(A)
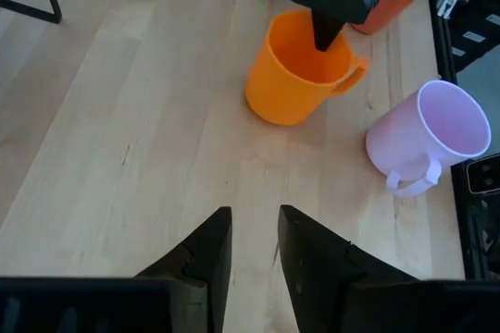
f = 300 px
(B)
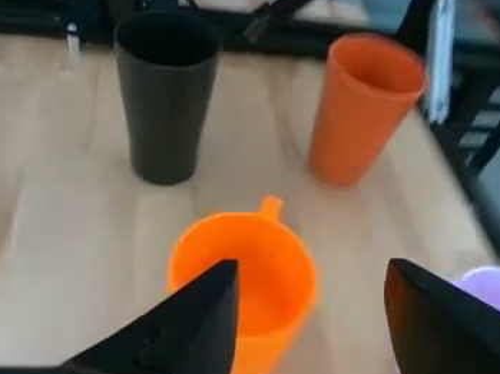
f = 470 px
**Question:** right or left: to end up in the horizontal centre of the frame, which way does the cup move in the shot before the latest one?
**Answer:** left

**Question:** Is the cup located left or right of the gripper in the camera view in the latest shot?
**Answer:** left

